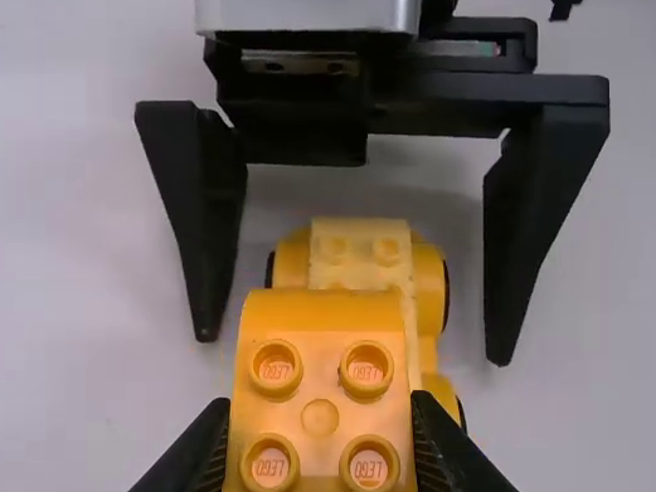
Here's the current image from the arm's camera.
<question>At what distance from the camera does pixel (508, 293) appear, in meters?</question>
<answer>0.151 m</answer>
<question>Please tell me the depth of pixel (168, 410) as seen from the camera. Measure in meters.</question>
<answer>0.163 m</answer>
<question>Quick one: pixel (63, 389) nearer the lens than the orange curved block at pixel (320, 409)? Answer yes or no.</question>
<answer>no</answer>
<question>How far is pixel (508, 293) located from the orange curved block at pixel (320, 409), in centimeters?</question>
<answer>8.7 cm</answer>
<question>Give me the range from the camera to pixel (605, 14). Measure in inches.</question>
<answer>12.1 in</answer>
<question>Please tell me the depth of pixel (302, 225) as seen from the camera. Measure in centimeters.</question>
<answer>20.8 cm</answer>
